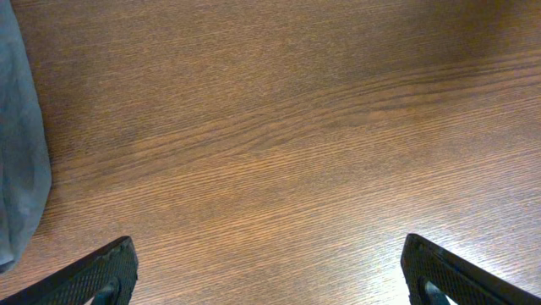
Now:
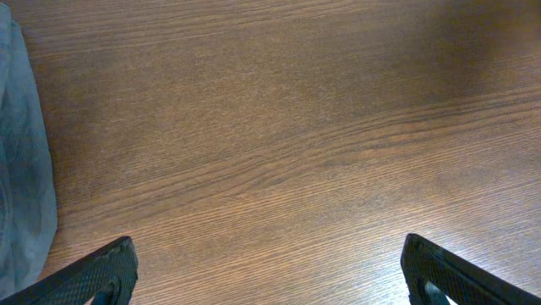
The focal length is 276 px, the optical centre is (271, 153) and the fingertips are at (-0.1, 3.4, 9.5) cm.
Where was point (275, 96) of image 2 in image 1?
[280, 51]
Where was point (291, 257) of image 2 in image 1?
[294, 219]
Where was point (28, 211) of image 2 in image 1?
[20, 167]
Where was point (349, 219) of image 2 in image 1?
[355, 183]
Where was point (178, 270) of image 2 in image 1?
[178, 230]
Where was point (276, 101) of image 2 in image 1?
[281, 56]
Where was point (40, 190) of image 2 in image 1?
[31, 145]
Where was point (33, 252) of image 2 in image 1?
[27, 208]
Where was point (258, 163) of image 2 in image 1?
[261, 123]
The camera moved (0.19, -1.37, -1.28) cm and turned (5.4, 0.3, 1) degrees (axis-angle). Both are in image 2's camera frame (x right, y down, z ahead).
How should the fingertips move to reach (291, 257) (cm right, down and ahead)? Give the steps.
Match in image 1: (294, 219)
Lens distortion: small
Without the rotation = (294, 219) rotated by (-5.4, -0.3, -1) degrees = (295, 247)
Shift in y = 247 - 257 = -10 px
Pixels from centre = 247 - 153 = 94 px
Depth = (focal length · move down - pixels from centre · move ahead) / shift = (276 · (-1.37) - 94 · (-1.28)) / (-10) = (-378.12 - (-120.32)) / (-10) = -257.8 / (-10) = 25.8 cm
Right of the camera = (x - centre x) · depth / focal length = (291 - 271) · 25.8 / 276 = 1.9 cm
Down from the camera = (y - centre y) · depth / focal length = (257 - 153) · 25.8 / 276 = 9.7 cm
From the fingertips = (right, down, depth) - fingertips = (1.9, 9.7, 25.8) - (-0.1, 3.4, 9.5) = (2.0, 6.3, 16.3) cm
Between the fingers? no
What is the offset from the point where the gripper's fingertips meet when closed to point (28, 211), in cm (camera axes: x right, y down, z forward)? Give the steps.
Match in image 1: (20, 167)
Lens distortion: small, but there's too little parallax to triangulate reliably
Depth by eye ≈ 21.8 cm
Right of the camera ≈ -19.5 cm
Down from the camera ≈ 4.7 cm
From the fingertips = (right, down, depth) - fingertips = (-19.5, 4.7, 21.8) - (-0.1, 3.4, 9.5) = (-19.4, 1.3, 12.3) cm
Between the fingers? no
